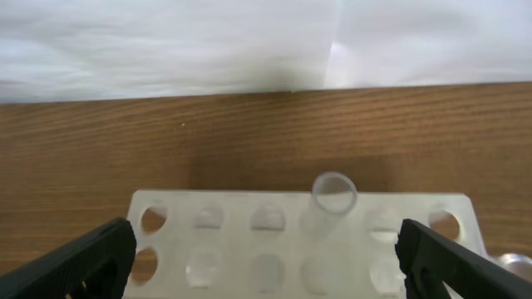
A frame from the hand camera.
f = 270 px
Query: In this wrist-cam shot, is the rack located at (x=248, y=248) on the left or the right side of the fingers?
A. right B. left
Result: B
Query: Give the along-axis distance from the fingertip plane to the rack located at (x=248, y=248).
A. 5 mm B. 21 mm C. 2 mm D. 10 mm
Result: B
